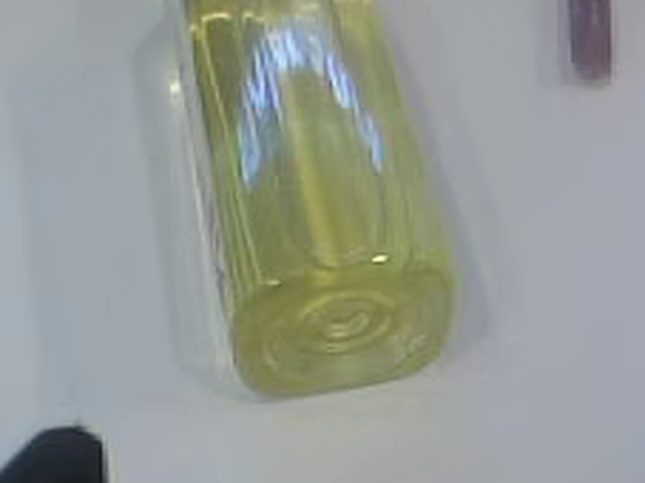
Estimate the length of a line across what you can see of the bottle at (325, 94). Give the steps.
Real size ≈ 5.9 cm
Edge pixels: (201, 115), (398, 82)
Size in pixels = sqrt((398 - 201)^2 + (115 - 82)^2) = 200 px
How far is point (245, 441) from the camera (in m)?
0.385
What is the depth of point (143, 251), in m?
0.425
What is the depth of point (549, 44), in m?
0.479
